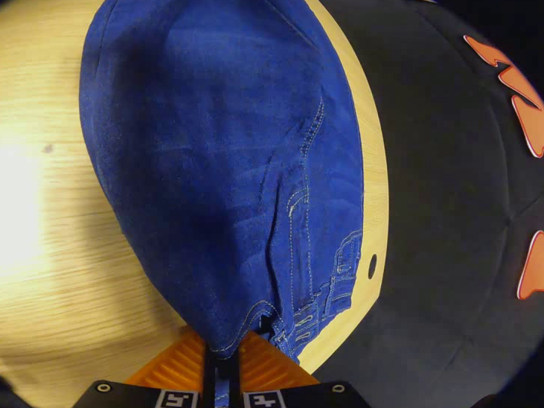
Of point (327, 233) and the waist at (261, 319), the one farther from the camera is point (327, 233).
Comparing point (277, 182) and point (90, 287), the smaller distance from the camera belongs to point (90, 287).
Checking point (118, 195) against point (182, 268), the farther from the camera turns out to be point (182, 268).
In camera coordinates, point (51, 242) has a depth of 6.6 centimeters.
The estimated distance from point (327, 233) to the waist at (261, 319) is 11.2 centimeters.
The camera is separated from point (141, 200) by 9.6 centimeters.
